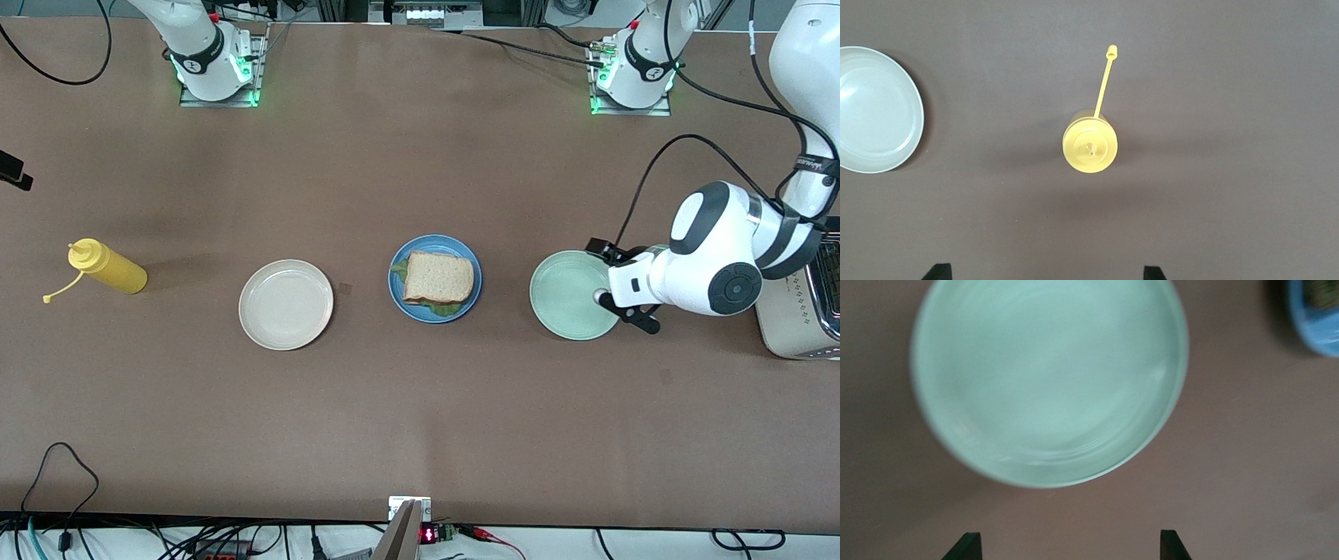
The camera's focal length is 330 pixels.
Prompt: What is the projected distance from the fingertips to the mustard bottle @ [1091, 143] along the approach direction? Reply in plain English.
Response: About 20.0 centimetres.

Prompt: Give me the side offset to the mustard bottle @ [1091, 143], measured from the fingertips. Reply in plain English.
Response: It's 3.4 centimetres to the right.

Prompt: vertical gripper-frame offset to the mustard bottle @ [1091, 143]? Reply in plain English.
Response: The mustard bottle @ [1091, 143] is 4.9 centimetres up.

